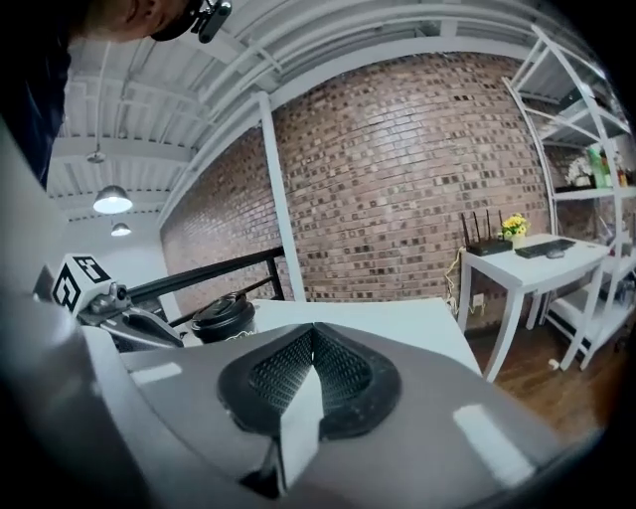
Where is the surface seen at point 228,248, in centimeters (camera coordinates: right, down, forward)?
(-107.9, -1.8, 164.2)

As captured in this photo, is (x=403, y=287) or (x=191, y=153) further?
(x=191, y=153)

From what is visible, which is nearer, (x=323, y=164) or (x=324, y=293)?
(x=323, y=164)

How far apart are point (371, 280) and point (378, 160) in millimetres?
830

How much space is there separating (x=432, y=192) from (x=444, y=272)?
52.3 centimetres

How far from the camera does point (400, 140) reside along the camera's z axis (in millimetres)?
777

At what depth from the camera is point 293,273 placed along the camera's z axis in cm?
114.4

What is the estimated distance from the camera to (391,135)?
0.80 meters

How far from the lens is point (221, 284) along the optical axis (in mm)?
1844

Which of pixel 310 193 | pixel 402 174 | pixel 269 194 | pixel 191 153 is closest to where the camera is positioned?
pixel 402 174

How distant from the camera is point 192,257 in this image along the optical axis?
2.18 meters

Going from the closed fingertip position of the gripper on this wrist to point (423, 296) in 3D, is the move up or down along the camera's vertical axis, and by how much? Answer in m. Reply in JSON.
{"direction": "down", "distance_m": 0.273}

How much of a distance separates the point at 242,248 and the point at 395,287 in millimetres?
1487

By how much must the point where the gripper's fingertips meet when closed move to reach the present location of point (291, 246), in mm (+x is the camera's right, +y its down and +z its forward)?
(-193, -79, 1012)

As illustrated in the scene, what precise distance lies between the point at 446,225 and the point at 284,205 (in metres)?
1.11

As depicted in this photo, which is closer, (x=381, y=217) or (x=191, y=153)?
(x=381, y=217)

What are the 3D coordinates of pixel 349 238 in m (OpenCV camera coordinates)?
(0.221, -0.082, 1.051)

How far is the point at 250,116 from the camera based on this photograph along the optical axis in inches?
45.41

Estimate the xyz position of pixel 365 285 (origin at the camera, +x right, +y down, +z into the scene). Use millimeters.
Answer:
(344, 266, 1056)

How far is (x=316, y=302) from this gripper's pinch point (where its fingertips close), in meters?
0.46

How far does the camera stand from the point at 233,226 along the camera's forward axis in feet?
5.06

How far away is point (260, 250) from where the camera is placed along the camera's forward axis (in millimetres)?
1418

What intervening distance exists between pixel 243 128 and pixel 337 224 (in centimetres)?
146.2

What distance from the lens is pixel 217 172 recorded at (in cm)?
153.4

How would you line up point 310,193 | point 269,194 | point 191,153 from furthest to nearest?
point 191,153 > point 269,194 > point 310,193

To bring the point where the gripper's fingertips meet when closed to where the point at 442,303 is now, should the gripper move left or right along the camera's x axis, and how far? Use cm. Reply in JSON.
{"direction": "right", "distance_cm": 35.5}

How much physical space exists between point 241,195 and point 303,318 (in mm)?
1439
